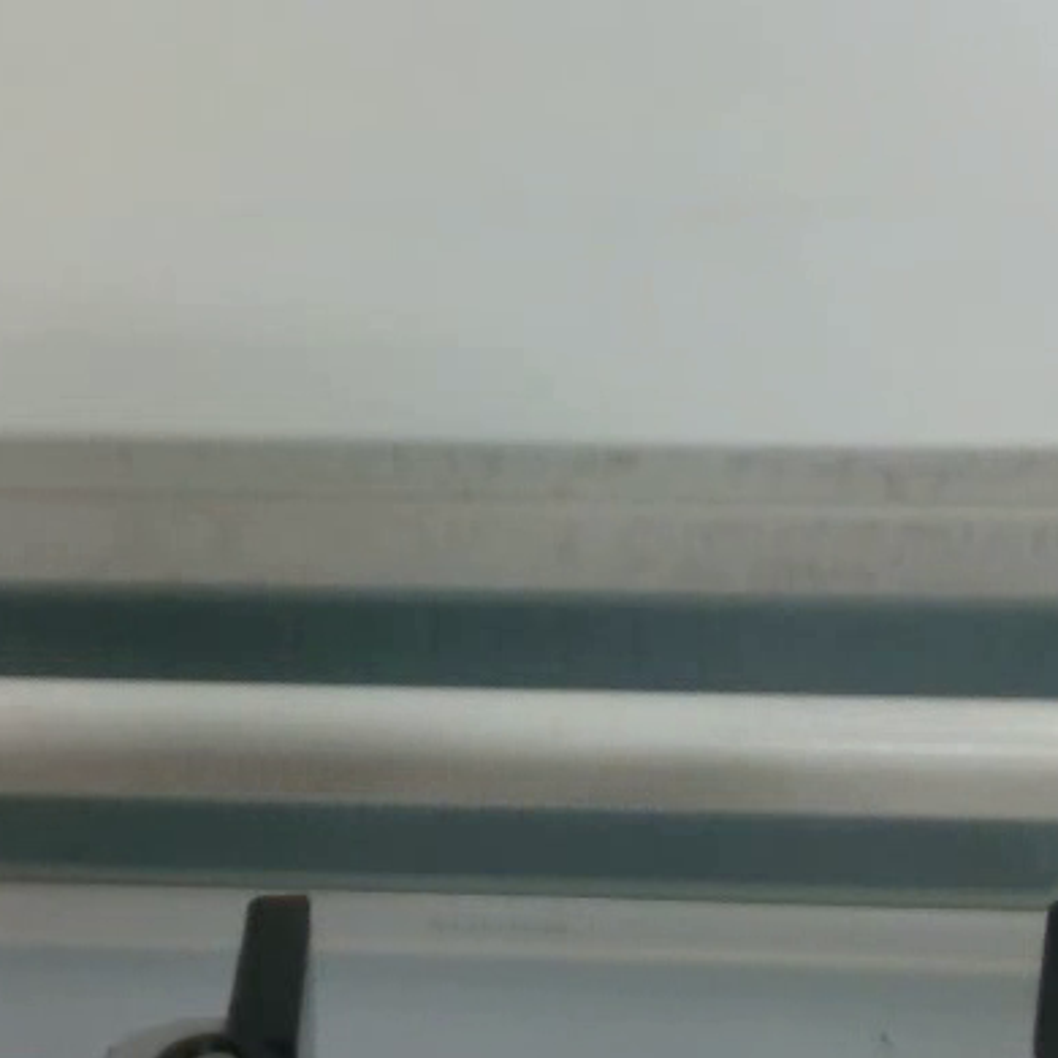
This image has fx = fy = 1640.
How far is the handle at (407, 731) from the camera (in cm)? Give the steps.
True size ~ 2.1 cm
Endpoints: (406, 804), (408, 690)
Size in pixels = sqrt((408 - 406)**2 + (804 - 690)**2) = 114 px
Distance from the camera = focal length * true size / size in pixels = 1640 * 2.1 / 114 = 30.2 cm
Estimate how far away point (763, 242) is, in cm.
31.0
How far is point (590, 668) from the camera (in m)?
0.355
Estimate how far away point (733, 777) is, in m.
0.294
